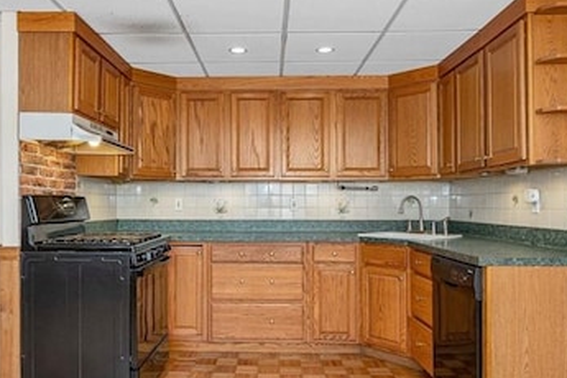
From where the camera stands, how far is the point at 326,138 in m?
4.53

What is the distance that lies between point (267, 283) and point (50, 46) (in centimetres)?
223

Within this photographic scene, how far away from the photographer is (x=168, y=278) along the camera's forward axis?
410 cm

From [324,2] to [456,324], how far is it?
1.80m

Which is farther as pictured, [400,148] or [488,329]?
[400,148]

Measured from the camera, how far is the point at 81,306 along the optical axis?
9.78 ft

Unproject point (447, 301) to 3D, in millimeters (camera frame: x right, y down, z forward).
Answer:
(884, 613, 3044)

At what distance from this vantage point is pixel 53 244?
3038 millimetres

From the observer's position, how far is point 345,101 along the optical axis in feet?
14.9

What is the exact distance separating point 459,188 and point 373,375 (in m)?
1.82

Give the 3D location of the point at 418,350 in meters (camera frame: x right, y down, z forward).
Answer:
(0.87, 1.06, 3.64)

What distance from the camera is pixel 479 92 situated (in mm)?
3441

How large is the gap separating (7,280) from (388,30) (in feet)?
8.69

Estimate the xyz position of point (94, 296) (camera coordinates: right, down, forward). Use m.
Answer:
(-1.05, 0.60, 2.98)

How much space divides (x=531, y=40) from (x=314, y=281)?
2.21 meters

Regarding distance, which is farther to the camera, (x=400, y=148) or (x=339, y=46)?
(x=400, y=148)

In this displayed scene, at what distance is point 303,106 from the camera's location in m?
4.52

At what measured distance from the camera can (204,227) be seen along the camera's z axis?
4.85 m

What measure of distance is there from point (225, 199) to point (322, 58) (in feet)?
5.11

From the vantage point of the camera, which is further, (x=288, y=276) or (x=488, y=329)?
(x=288, y=276)

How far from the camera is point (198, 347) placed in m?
4.15

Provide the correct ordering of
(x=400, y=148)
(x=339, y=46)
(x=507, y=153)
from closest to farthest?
(x=507, y=153) < (x=339, y=46) < (x=400, y=148)

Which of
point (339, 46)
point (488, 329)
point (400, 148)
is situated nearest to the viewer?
point (488, 329)
